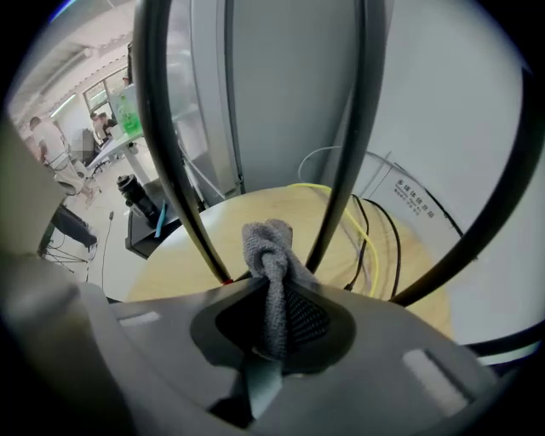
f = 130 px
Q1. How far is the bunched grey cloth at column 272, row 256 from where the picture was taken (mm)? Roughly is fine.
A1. 104 mm

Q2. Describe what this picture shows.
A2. A gripper holds a bunched grey cloth near a round wooden surface with cables on it, with black bars in front and people in a bright room at the left.

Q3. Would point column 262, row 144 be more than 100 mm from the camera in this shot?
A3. yes

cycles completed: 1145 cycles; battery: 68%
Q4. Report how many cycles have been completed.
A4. 1145 cycles have been completed.

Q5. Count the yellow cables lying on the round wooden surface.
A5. One

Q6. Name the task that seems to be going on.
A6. Picking up or moving a cloth

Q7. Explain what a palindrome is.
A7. A palindrome is a word or phrase that reads the same forwards and backwards.

